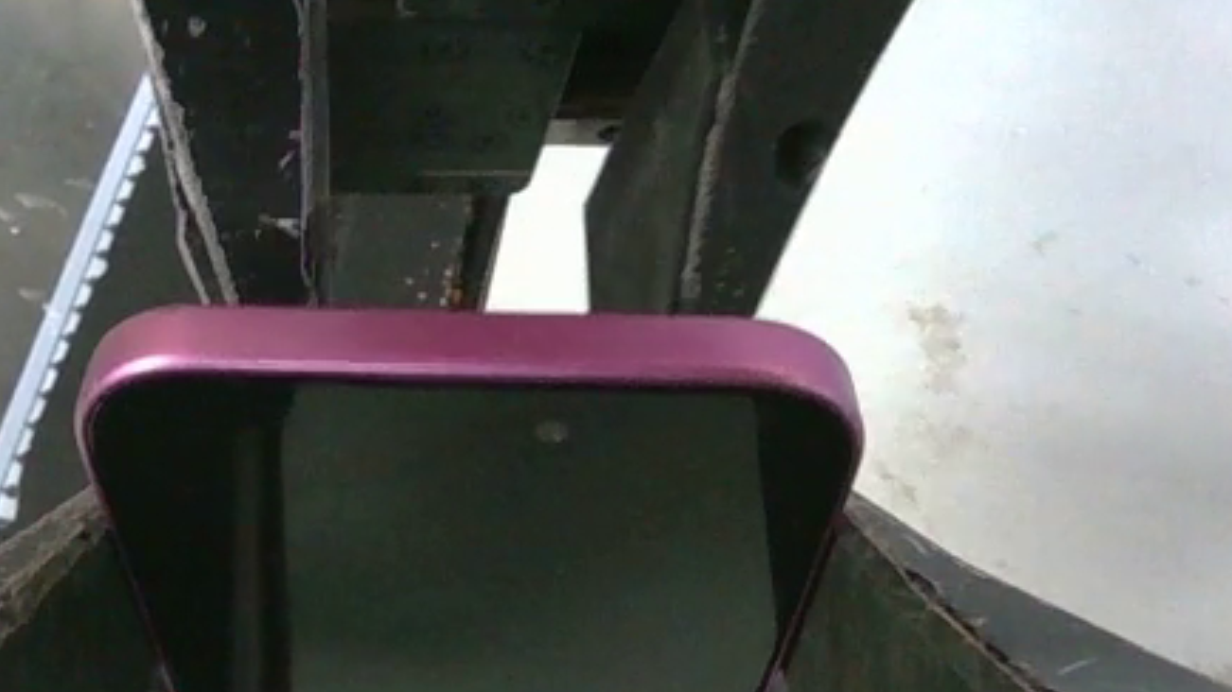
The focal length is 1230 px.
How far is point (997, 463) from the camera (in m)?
0.426
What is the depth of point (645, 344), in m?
0.103
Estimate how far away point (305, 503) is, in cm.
11.3
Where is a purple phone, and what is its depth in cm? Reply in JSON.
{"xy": [475, 514], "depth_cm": 11.4}
